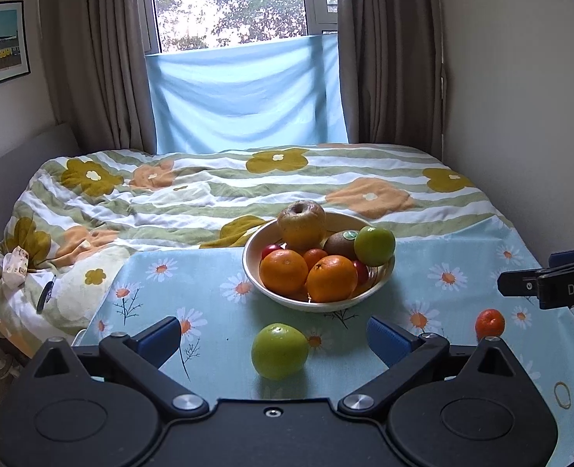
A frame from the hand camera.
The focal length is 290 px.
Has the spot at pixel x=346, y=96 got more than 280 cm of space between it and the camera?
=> no
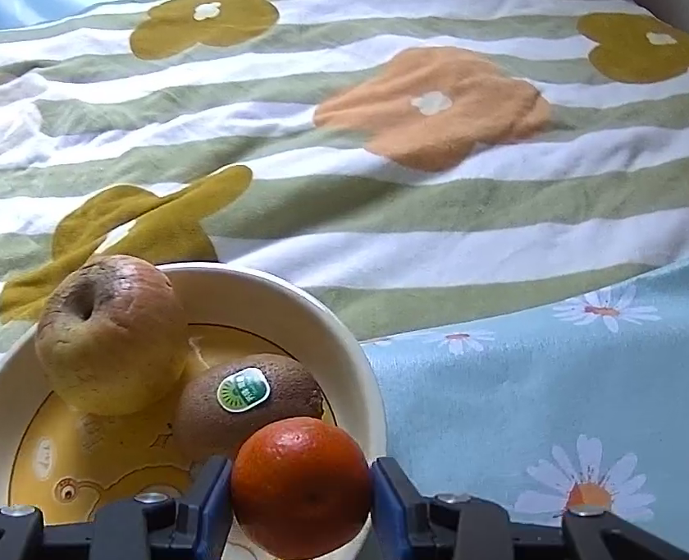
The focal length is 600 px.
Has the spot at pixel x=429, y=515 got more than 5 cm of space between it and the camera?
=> yes
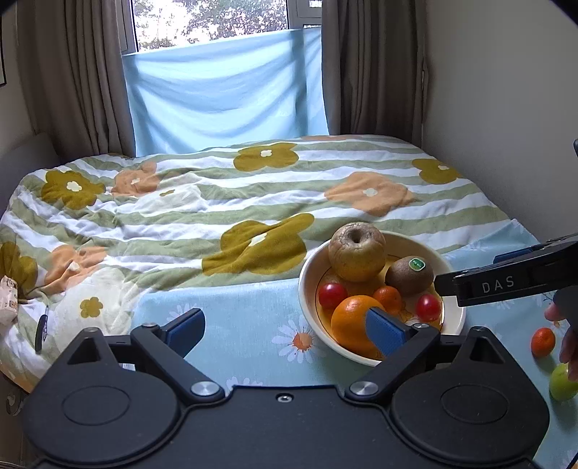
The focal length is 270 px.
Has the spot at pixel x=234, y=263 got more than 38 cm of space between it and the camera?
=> yes
